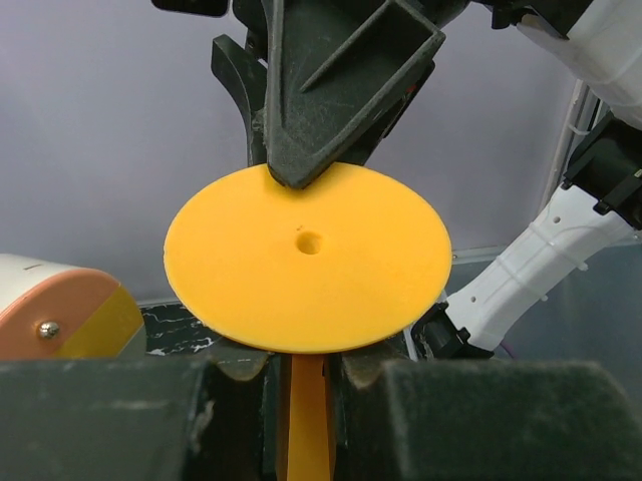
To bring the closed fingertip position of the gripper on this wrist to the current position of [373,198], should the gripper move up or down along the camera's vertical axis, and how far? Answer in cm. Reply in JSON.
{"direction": "up", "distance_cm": 3.2}

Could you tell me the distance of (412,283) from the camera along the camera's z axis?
0.094m

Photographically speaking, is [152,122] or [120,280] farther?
[120,280]

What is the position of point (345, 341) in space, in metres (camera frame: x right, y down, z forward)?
(0.007, 0.021, 0.085)

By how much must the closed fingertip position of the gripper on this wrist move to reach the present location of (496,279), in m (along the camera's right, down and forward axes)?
(0.203, 0.021, 0.281)

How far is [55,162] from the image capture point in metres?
0.611

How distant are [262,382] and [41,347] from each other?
501mm

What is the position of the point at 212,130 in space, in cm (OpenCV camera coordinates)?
(-15.0, -16.6, 57.8)

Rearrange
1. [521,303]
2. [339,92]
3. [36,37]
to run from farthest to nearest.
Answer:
1. [36,37]
2. [521,303]
3. [339,92]

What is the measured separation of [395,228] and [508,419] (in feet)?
0.258

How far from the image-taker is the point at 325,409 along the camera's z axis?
98 mm

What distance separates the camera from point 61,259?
0.741 meters

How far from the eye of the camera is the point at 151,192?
2.124 feet

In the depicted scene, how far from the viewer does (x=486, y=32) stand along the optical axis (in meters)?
0.518

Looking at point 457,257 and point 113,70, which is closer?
point 113,70

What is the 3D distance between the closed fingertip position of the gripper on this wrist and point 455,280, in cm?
61.8

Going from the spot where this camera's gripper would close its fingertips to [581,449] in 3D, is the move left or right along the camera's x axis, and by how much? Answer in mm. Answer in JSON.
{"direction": "right", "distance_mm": 22}

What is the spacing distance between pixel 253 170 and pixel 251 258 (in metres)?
0.035

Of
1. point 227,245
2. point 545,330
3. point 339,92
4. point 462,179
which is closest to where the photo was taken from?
point 227,245

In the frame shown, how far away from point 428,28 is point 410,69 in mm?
18

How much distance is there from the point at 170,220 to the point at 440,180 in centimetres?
47.0

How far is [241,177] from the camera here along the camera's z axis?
0.120 meters

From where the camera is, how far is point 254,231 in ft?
0.342

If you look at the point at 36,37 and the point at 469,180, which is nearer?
the point at 36,37

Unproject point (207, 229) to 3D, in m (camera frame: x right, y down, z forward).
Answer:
(-0.028, -0.003, 0.104)

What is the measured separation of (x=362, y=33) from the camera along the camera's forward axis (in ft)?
0.448

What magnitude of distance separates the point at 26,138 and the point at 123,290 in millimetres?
280
